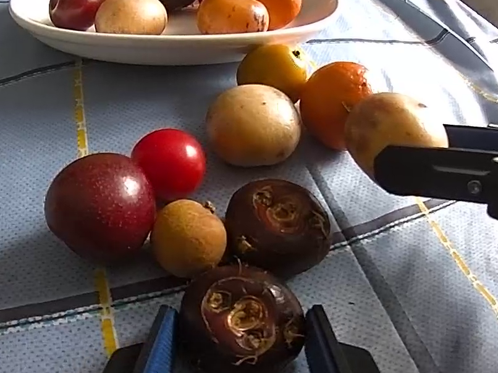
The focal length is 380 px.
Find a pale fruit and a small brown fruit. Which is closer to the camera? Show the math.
Pale fruit: at (253, 125), depth ~ 16.0 cm
Small brown fruit: at (188, 236), depth ~ 12.9 cm
Comparison: 12.9 < 16.0
Answer: small brown fruit
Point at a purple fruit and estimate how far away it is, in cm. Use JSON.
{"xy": [99, 205], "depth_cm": 11.8}
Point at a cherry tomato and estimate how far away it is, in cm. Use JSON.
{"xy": [169, 163], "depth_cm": 14.6}
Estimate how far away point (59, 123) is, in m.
0.182
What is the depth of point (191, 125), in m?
0.192
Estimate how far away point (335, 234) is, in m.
0.164
